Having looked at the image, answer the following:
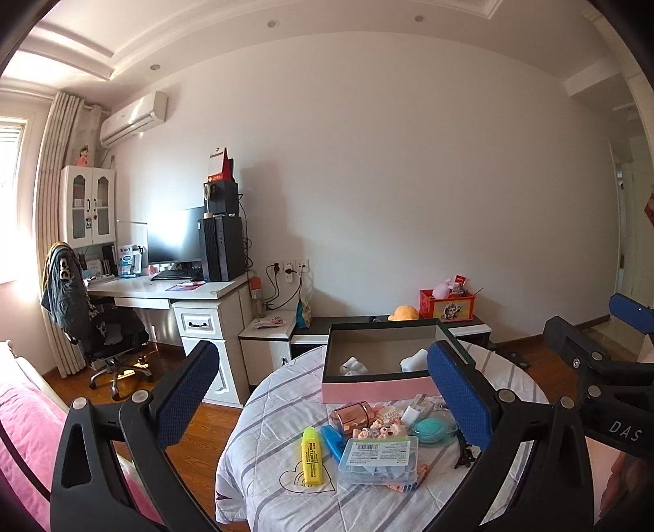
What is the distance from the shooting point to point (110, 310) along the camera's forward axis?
124.7 cm

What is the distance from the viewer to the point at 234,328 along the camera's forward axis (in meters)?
1.30

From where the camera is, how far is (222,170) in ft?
4.34

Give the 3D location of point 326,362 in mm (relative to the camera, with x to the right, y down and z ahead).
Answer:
(11, 174, 447)

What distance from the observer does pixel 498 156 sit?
1.39m

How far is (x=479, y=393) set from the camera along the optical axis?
6.6 cm

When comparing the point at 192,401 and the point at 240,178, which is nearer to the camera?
the point at 192,401

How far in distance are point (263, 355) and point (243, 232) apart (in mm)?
815

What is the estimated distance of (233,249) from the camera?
1.42 metres

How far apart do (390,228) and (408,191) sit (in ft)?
0.91

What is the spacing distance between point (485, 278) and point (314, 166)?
1.42 meters

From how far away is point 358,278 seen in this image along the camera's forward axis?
160.9 centimetres

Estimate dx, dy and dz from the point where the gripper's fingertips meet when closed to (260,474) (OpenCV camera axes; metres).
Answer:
(-0.079, 0.231, 0.110)

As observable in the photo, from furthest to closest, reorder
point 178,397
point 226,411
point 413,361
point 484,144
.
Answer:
point 484,144, point 226,411, point 413,361, point 178,397

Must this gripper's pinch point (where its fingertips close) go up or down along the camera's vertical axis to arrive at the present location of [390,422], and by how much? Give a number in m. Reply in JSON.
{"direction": "down", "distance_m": 0.192}

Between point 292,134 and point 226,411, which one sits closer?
point 226,411

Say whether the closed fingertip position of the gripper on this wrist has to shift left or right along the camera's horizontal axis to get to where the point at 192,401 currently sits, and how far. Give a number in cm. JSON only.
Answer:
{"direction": "left", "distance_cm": 4.9}

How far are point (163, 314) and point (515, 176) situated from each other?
3087 mm

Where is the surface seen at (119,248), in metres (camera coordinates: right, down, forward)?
(-1.823, -0.191, 1.745)

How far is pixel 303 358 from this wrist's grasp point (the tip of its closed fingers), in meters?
0.46

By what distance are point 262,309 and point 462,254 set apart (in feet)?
4.57

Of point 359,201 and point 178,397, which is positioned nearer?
point 178,397

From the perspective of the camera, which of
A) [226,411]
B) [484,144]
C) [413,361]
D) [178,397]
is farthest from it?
[484,144]

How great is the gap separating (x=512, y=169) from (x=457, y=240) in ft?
2.57

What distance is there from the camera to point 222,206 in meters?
1.34

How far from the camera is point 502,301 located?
1.54 metres

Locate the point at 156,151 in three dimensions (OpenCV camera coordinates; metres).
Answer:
(-1.375, -0.988, 1.611)
